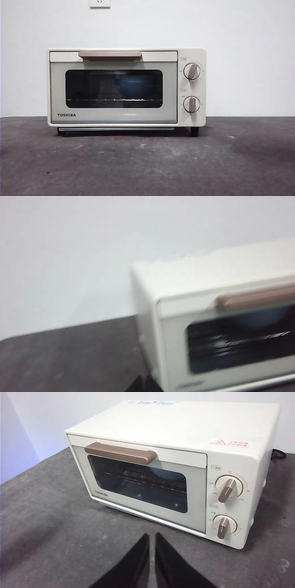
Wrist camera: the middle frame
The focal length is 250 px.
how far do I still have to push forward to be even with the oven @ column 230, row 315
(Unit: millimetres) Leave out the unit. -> 216
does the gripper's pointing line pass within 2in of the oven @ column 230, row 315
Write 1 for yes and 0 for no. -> 0
